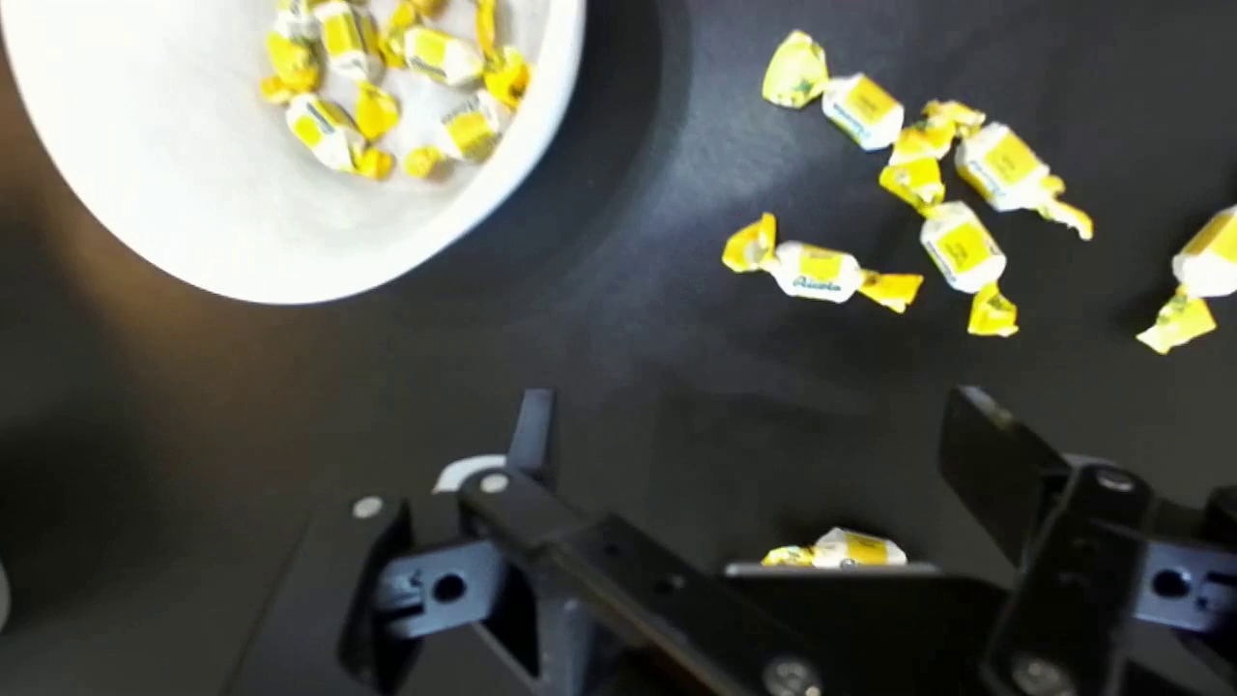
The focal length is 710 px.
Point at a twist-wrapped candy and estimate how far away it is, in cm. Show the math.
Location: (818, 274)
Edges: (733, 235), (906, 307)
Span in pixels = √((906 − 733)² + (307 − 235)²) = 187 px
Real span ≈ 5.5 cm
Distance from the camera = focal length × real span / span in pixels = 710 × 5.5 / 187 = 20.9 cm
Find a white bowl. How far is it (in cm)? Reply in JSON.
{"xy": [182, 160], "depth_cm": 21.4}
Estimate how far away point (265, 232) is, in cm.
21.3
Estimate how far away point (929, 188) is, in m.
0.200
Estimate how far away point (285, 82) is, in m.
0.237
